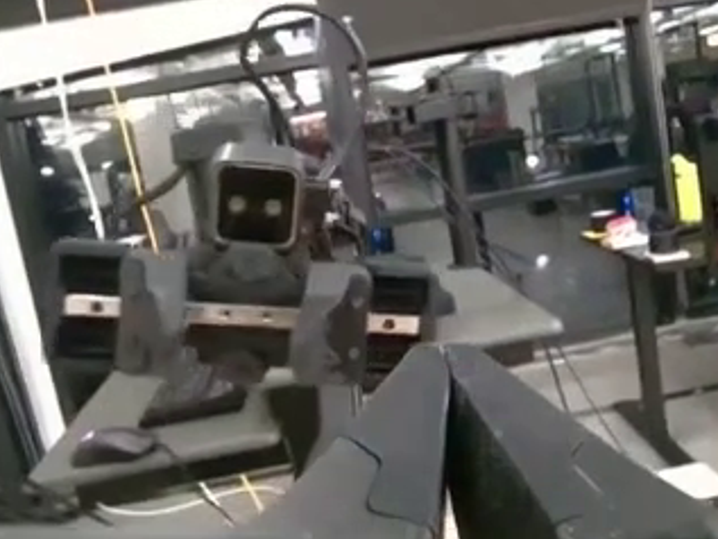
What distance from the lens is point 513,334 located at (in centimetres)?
102.6

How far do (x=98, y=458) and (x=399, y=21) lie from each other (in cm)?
262.5

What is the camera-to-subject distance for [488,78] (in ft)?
11.071

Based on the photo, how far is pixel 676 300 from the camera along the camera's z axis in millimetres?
3522

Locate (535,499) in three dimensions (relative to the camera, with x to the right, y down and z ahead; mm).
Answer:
(15, 20, 63)

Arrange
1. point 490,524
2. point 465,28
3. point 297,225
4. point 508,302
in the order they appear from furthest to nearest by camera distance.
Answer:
point 465,28, point 508,302, point 297,225, point 490,524

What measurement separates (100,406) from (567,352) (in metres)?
2.773

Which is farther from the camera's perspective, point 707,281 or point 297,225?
point 707,281

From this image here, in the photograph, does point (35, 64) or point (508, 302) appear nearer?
point (508, 302)

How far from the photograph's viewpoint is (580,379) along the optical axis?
3249 mm

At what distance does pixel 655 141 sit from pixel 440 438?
359.5 centimetres

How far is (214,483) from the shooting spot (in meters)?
1.012

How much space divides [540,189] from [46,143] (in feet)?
7.483

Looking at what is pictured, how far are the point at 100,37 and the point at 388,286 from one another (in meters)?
3.221

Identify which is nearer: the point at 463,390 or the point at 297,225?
the point at 463,390

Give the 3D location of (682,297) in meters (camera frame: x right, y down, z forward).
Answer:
(1.588, 0.137, 3.514)

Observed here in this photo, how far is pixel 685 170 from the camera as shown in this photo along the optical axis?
95.77 inches

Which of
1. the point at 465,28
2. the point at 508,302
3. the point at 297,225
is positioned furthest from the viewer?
the point at 465,28

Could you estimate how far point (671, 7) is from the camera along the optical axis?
3290 millimetres

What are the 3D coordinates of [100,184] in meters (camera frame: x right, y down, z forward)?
(-1.175, -0.391, 3.344)

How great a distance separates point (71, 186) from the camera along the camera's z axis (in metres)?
3.346

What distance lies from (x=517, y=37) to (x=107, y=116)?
1.883 metres

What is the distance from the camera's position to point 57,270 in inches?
12.99
